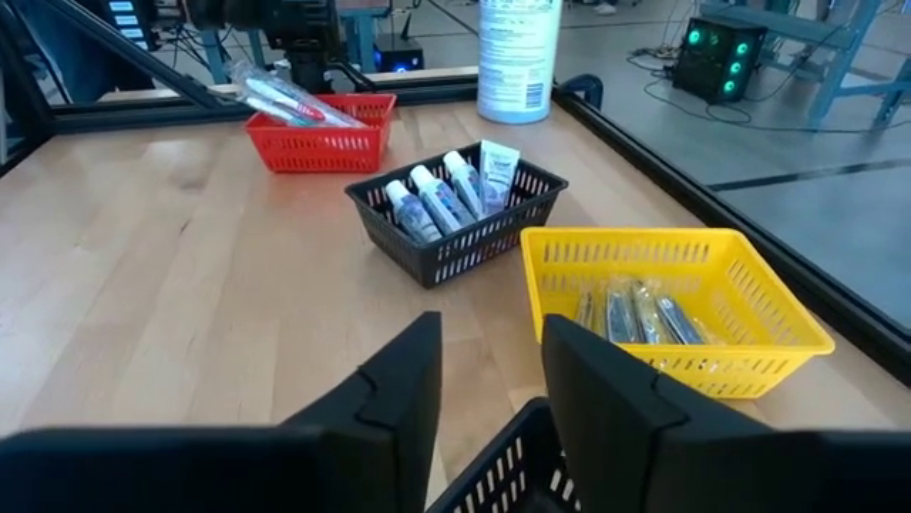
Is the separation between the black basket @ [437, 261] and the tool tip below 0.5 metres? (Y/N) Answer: Y
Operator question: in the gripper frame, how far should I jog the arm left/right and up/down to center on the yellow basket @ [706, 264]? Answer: right: 0.169 metres, then down: 0.066 metres
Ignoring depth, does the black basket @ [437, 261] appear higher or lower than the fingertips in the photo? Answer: higher
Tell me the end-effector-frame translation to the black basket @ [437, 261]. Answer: left: 0.022 metres, then down: 0.068 metres, then forward: 0.219 metres
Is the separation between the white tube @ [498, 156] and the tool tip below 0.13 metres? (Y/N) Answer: N
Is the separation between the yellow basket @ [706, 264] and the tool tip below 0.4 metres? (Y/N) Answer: Y
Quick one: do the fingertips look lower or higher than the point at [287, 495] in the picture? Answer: higher
